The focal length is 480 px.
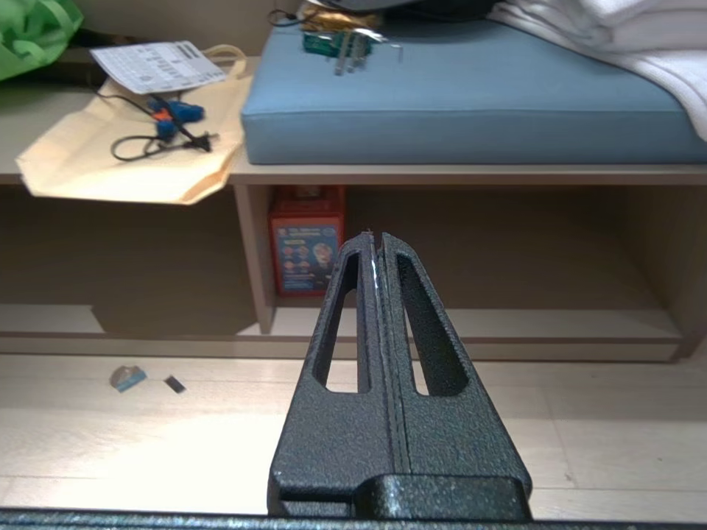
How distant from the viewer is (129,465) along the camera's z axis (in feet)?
2.58

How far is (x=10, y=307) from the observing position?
95.0 cm

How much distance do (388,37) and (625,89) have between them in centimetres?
37.1

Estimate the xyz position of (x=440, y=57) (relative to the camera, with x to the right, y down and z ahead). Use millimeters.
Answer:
(135, -321, 749)

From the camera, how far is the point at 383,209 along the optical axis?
1.19 m

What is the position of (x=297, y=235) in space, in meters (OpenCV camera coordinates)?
(-0.102, -0.054, 0.884)

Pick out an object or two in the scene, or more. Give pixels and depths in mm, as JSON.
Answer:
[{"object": "shoe shelf", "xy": [487, 323], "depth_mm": 934}]

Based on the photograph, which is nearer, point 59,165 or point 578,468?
point 59,165

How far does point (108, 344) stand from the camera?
918 mm

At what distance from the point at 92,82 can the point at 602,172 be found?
0.90 meters

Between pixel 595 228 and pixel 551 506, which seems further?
pixel 595 228

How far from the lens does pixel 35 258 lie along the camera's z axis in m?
1.06

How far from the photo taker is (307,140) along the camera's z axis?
667 mm

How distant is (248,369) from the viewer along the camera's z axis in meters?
0.93

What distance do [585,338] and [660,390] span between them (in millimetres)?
169

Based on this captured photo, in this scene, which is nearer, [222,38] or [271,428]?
[271,428]

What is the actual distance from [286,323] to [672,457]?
70.5cm

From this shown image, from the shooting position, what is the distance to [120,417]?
84.9 centimetres
